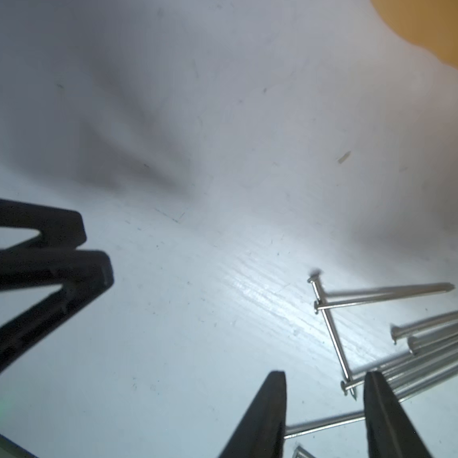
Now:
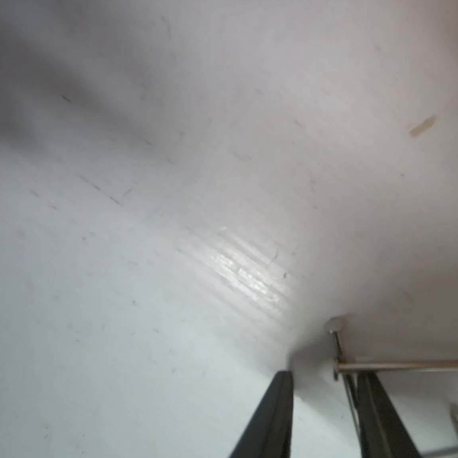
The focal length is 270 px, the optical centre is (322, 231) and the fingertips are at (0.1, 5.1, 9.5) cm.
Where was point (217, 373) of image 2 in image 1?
[243, 322]
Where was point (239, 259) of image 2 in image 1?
[250, 247]
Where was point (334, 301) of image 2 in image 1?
[309, 266]
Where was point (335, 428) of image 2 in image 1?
[321, 346]
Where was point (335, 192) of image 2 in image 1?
[300, 200]
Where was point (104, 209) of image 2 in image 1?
[169, 226]
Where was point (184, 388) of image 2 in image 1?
[223, 335]
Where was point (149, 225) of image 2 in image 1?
[195, 233]
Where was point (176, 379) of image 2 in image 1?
[217, 331]
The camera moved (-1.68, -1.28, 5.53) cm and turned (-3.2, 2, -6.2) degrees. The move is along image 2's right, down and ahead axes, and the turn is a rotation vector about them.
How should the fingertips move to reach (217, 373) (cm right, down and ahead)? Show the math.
In image 1: (243, 322)
Lens distortion: small
Without the rotation = (243, 322) rotated by (3.2, -2, 6.2) degrees = (225, 297)
Parallax in y = 297 - 373 = -76 px
Pixels from centre = 297 - 231 = 66 px
Depth = (focal length * move down - pixels from centre * move ahead) / parallax = (270 * (-1.28) - 66 * 5.53) / (-76) = (-345.6 - 364.98) / (-76) = -710.58 / (-76) = 9.3 cm
Right of the camera ~ -3.7 cm
Down from the camera ~ 4.6 cm
Offset = (right, down, depth) - fingertips = (-3.7, 4.6, 9.3) - (0.1, 5.1, 9.5) = (-3.8, -0.5, -0.2) cm
Between the fingers? maybe
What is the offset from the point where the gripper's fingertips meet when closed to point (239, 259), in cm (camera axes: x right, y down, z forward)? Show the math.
In image 1: (250, 247)
Lens distortion: small
Without the rotation = (250, 247) rotated by (3.2, -2, 6.2) degrees = (239, 224)
Parallax in y = 224 - 259 = -35 px
Pixels from centre = 224 - 231 = -7 px
Depth = (focal length * move down - pixels from centre * move ahead) / parallax = (270 * (-1.28) - (-7) * 5.53) / (-35) = (-345.6 - (-38.71)) / (-35) = -306.89 / (-35) = 8.8 cm
Right of the camera = (x - centre x) * depth / focal length = (239 - 322) * 8.8 / 270 = -2.7 cm
Down from the camera = (y - centre y) * depth / focal length = (259 - 231) * 8.8 / 270 = 0.9 cm
Offset = (right, down, depth) - fingertips = (-2.7, 0.9, 8.8) - (0.1, 5.1, 9.5) = (-2.8, -4.2, -0.7) cm
Between the fingers? no
